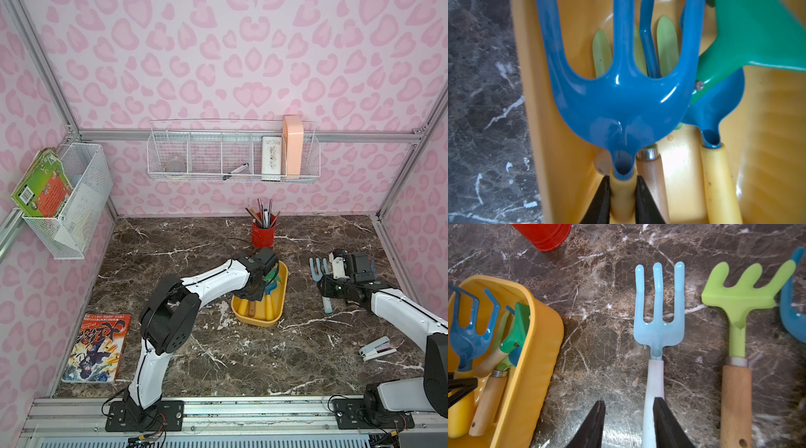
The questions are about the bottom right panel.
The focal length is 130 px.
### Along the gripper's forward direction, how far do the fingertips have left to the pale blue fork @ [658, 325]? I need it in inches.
3.6

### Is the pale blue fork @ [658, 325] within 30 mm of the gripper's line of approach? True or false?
False.

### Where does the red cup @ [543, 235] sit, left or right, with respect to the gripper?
left

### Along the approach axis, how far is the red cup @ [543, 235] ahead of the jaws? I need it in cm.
19.9

